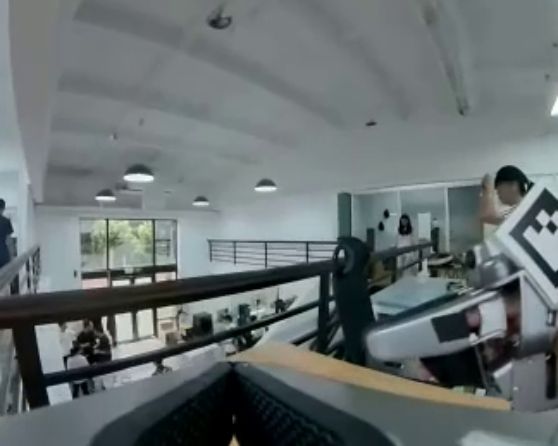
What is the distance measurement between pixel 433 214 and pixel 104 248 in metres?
9.16

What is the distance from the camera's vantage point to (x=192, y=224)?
811.3cm

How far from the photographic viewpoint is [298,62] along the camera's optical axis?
146.47 inches

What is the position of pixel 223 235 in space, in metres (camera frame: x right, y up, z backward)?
(-1.737, -0.369, -7.948)

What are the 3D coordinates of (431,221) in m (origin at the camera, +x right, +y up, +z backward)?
(4.009, 0.086, -6.522)

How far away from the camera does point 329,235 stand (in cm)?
680.9

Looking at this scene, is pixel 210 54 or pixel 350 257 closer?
pixel 350 257

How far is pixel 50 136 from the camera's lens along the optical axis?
168.52 inches

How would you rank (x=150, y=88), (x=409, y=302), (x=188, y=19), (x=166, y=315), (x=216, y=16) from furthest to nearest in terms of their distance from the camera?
(x=166, y=315), (x=150, y=88), (x=188, y=19), (x=216, y=16), (x=409, y=302)

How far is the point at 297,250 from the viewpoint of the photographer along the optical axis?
711.7cm

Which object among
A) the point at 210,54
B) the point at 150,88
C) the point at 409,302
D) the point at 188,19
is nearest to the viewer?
the point at 409,302

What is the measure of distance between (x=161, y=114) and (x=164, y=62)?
1465mm

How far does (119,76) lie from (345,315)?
14.771ft

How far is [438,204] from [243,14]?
6236mm

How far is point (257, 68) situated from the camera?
3.79 meters

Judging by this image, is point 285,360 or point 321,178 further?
point 321,178

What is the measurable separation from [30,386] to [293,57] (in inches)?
173.18

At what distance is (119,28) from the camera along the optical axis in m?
2.43

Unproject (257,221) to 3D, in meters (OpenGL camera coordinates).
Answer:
(-0.623, 0.055, -7.585)

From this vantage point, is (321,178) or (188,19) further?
(321,178)

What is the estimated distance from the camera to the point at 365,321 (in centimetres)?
121.6

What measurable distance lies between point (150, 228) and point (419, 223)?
7714 millimetres

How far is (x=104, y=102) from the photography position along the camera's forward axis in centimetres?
382.9
